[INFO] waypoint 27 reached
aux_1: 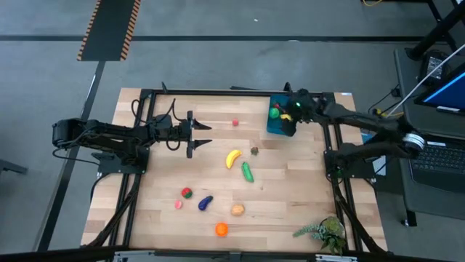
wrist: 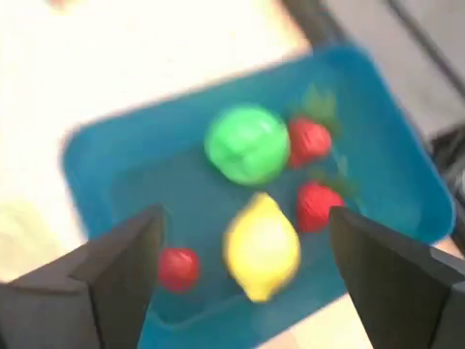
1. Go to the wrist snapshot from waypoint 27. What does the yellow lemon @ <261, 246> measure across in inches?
1.8 inches
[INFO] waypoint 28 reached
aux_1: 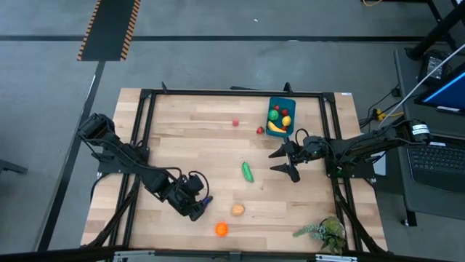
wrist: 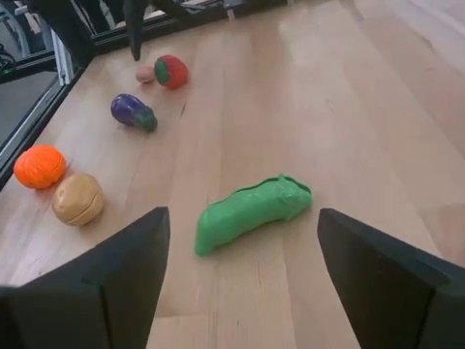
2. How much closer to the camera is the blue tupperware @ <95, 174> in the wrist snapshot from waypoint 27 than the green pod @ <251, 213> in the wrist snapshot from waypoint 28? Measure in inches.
1.2 inches
